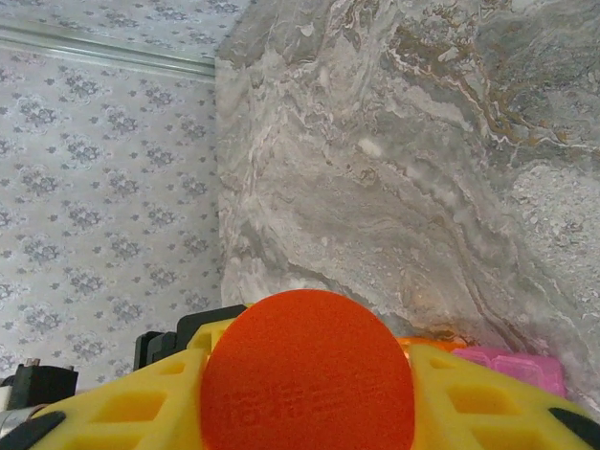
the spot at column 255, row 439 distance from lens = 7.1cm
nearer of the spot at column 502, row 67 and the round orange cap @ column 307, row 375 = the round orange cap @ column 307, row 375
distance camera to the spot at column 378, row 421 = 7.2cm
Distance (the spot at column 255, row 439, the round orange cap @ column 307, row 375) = 1.5cm
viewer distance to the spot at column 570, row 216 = 19.3cm
